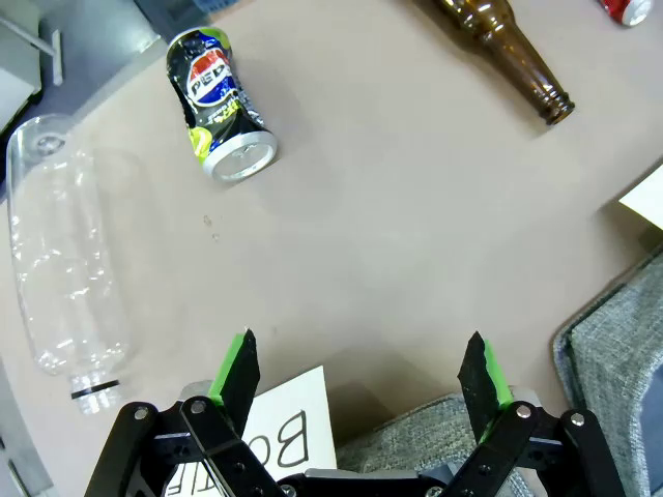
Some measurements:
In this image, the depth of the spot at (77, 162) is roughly 29.2 cm.
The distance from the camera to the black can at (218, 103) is 21.9 cm.
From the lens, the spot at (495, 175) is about 23.4 cm away.
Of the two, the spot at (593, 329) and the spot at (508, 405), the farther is the spot at (593, 329).
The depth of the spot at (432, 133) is 24.3 cm.
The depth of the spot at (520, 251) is 22.7 cm.
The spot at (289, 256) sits 25.1 cm from the camera.
